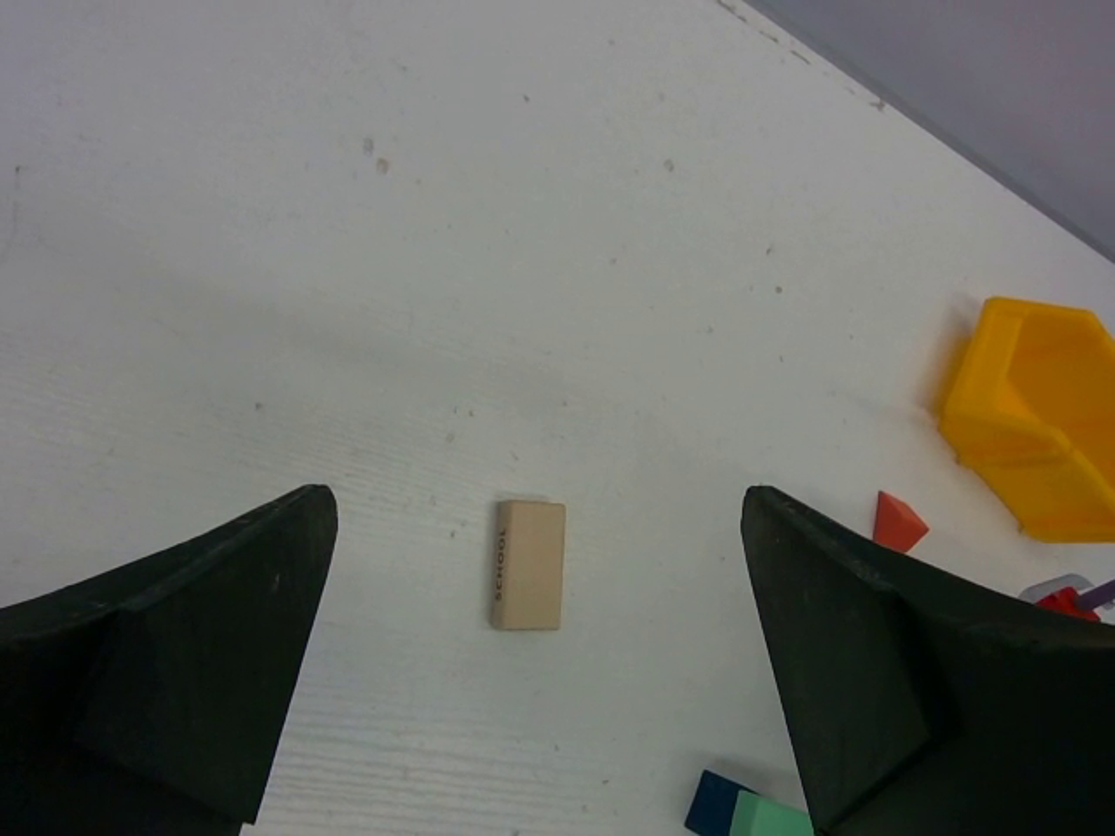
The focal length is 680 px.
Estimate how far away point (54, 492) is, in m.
0.247
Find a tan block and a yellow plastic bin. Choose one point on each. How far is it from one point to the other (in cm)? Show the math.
Tan block: pixel (532, 526), depth ≈ 32.1 cm
Yellow plastic bin: pixel (1023, 349), depth ≈ 52.2 cm
Gap across the image ≈ 38.6 cm
Depth gap = 52.2 - 32.1 = 20.1 cm
Total distance = √(gap across the image² + depth gap²) = √(38.6² + 20.1²) = 43.5 cm
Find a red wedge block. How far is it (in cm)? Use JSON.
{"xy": [899, 526], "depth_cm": 45.6}
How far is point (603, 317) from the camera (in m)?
0.376
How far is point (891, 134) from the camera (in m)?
0.539
